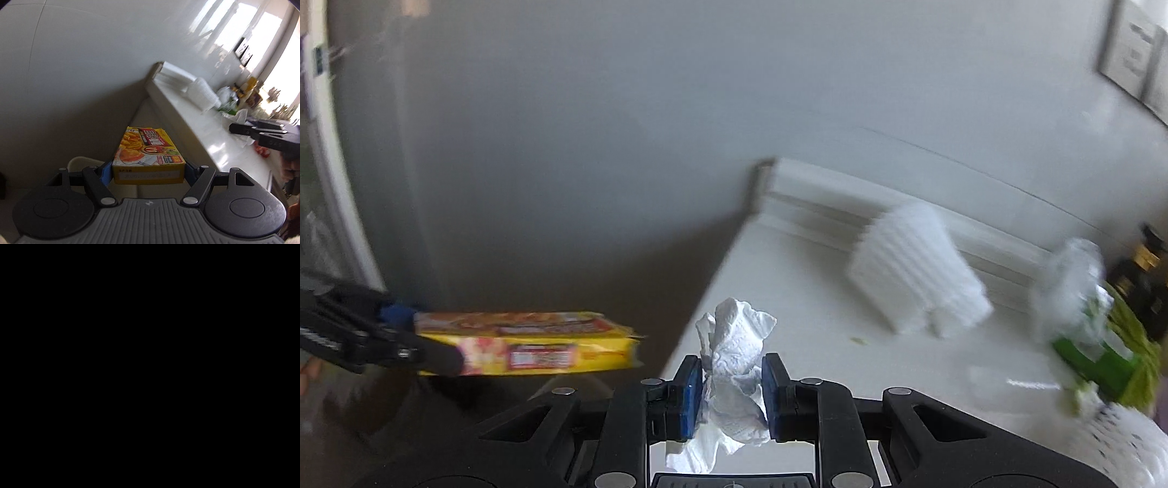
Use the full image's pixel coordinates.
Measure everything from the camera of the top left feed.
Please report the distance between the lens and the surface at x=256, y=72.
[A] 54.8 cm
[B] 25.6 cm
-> A
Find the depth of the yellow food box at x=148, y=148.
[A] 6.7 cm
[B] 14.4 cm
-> B
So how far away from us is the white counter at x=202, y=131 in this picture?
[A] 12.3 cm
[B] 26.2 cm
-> B
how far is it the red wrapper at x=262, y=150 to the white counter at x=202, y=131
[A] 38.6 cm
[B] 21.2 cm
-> A
